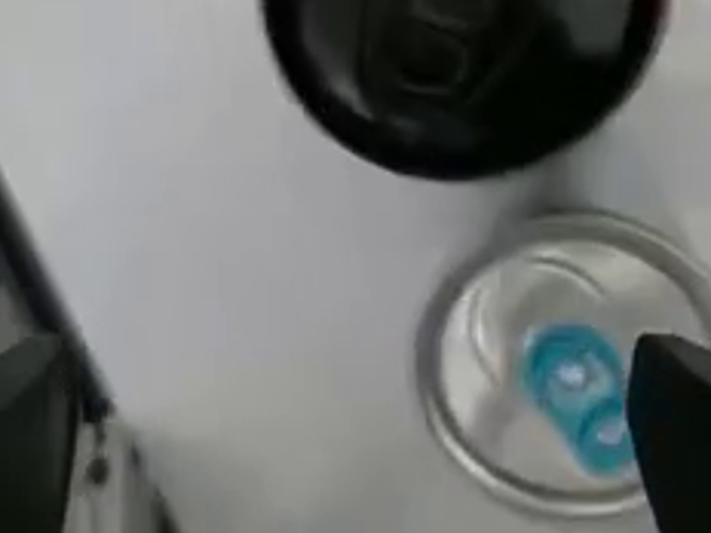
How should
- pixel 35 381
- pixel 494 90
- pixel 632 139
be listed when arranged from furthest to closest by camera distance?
pixel 632 139, pixel 494 90, pixel 35 381

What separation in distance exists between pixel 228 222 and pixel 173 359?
0.176 ft

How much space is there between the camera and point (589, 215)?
0.975 ft

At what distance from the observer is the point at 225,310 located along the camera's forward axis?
1.087ft

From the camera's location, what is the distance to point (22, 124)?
1.090 feet

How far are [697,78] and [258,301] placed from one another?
149 mm

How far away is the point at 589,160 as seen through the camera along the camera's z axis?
0.294 meters

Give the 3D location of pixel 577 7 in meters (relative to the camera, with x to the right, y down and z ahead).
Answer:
(0.030, -0.036, 0.138)

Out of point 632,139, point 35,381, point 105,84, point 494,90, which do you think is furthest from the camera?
point 105,84

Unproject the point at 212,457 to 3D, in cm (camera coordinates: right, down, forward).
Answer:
(-5.0, 6.6, 34.4)

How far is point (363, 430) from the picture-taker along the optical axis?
12.98 inches

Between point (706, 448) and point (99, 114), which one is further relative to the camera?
point (99, 114)

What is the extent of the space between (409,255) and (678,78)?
0.094m

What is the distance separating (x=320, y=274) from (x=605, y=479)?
108 millimetres

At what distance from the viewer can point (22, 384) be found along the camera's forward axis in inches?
3.38

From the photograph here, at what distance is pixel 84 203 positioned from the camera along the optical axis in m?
0.334

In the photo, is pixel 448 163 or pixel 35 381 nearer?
pixel 35 381

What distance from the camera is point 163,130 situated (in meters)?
0.321

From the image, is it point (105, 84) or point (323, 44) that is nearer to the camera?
point (323, 44)

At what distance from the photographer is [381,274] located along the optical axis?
1.037 feet

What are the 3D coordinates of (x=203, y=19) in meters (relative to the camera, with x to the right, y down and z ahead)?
(-0.049, -0.079, 0.309)

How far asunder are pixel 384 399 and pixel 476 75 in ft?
0.642

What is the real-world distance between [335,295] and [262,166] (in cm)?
4.8
